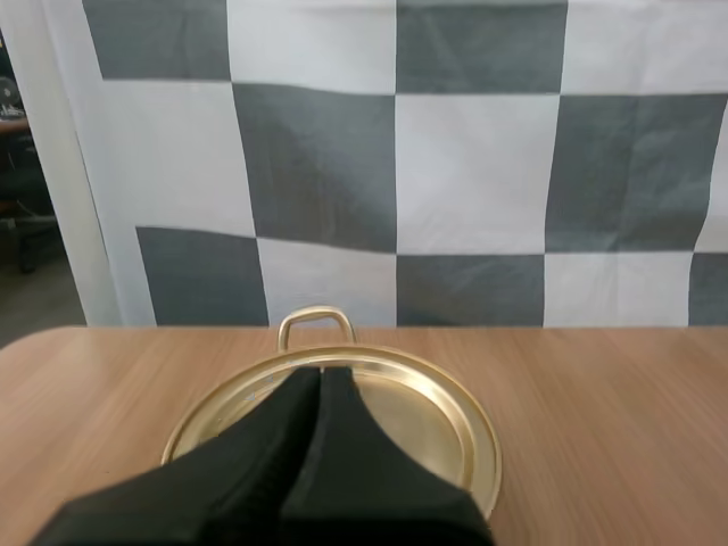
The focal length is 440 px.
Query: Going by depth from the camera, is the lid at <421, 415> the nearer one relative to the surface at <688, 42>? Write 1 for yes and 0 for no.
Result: 1
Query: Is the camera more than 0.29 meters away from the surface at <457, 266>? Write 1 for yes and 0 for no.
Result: 1
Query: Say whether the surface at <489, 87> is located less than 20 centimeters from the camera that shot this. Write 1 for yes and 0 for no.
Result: 0
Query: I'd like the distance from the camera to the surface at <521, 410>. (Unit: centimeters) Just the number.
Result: 35.4
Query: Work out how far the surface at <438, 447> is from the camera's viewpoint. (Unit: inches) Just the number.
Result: 9.3
